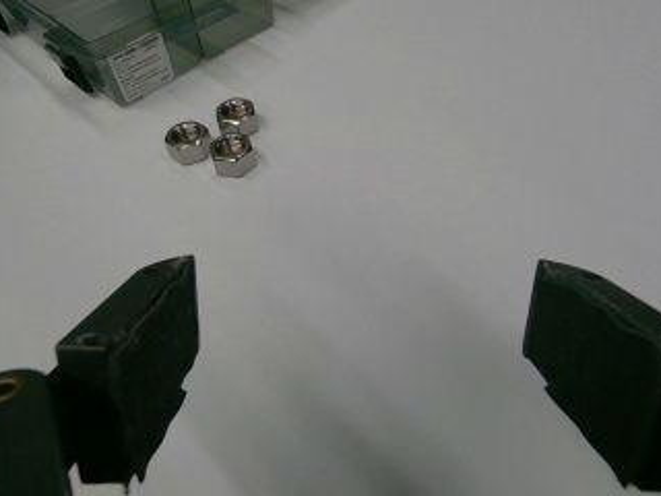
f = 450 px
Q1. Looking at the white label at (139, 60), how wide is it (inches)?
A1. Approx. 1.3 in.

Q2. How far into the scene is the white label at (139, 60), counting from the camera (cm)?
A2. Approx. 26.0 cm.

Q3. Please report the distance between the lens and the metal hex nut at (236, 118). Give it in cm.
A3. Approx. 25.6 cm.

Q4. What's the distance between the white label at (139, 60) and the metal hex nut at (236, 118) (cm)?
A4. Approx. 6.8 cm.

